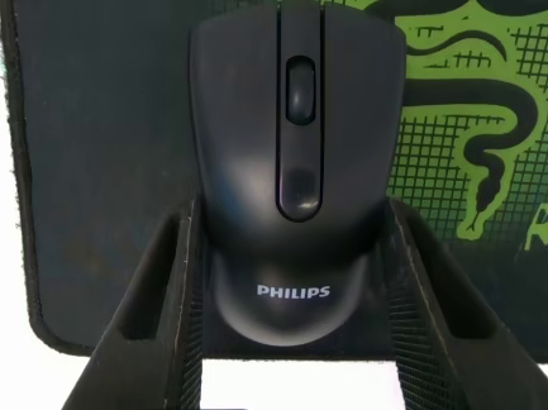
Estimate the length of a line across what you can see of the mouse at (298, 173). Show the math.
True size: about 5.0 cm
Opposite edges: (199, 173), (389, 173)
Size in the image = 389 - 199 = 190 px
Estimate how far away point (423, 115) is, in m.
0.14
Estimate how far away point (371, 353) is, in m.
0.16
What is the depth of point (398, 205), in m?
0.11
